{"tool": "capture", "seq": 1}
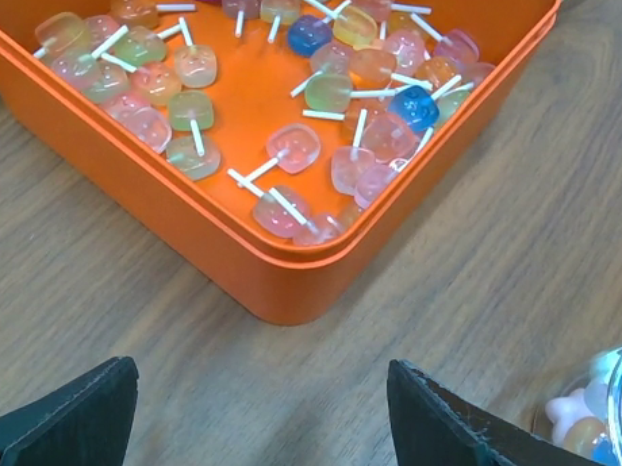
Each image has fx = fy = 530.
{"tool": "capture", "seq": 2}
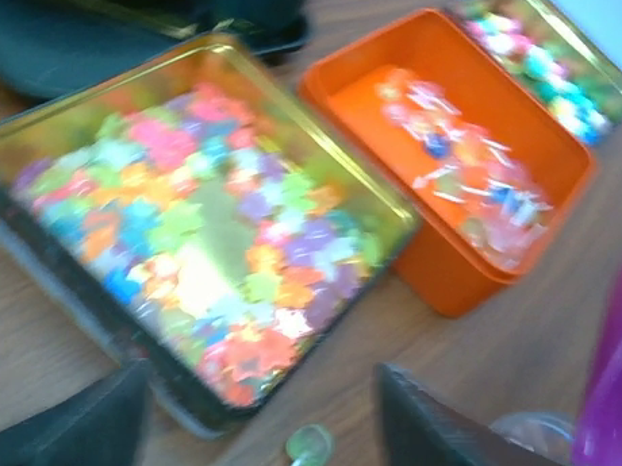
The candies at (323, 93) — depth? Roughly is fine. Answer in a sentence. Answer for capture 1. The estimated depth of the candies at (323, 93) from the camera is 25 cm.
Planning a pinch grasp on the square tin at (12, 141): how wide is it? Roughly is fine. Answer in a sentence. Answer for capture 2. The span of the square tin at (12, 141) from edge to edge is 18 cm.
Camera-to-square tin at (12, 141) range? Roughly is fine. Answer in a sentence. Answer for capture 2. The camera depth at the square tin at (12, 141) is 24 cm.
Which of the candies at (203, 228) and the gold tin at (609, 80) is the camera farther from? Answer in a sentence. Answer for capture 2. Out of the candies at (203, 228) and the gold tin at (609, 80), the one further from the camera is the gold tin.
